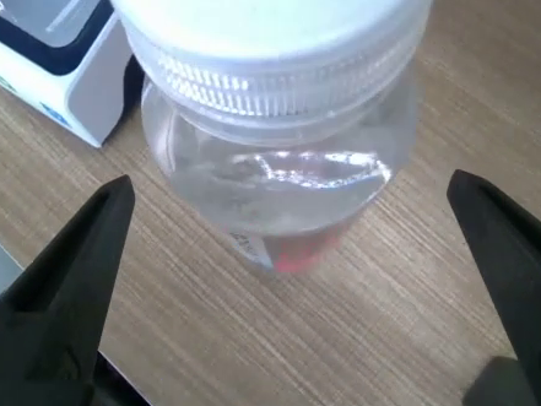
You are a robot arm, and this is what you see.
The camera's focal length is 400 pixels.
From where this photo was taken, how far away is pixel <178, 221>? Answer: approximately 9.4 inches
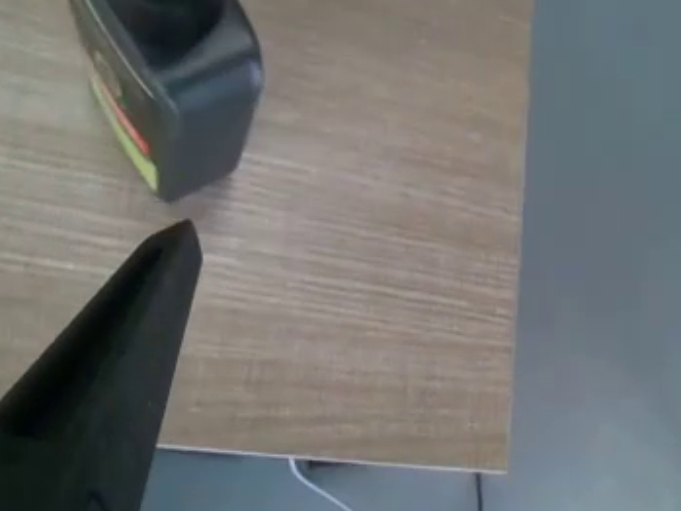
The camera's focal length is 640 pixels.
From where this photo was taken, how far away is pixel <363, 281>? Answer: approximately 11.7 inches
